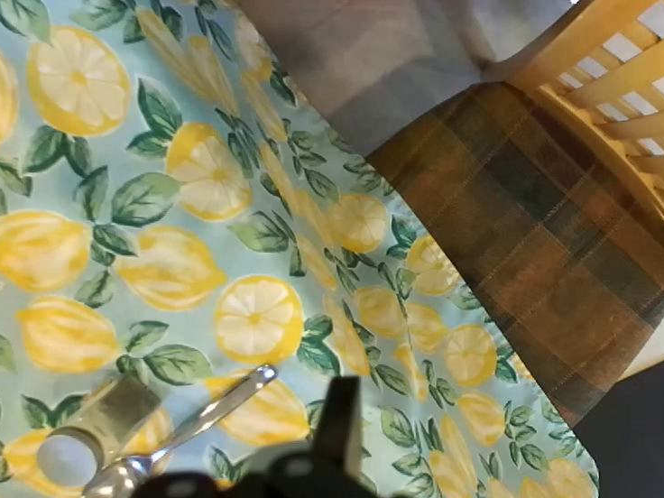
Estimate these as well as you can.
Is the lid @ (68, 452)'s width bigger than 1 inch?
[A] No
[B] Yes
B

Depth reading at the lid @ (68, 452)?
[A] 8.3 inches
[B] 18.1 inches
B

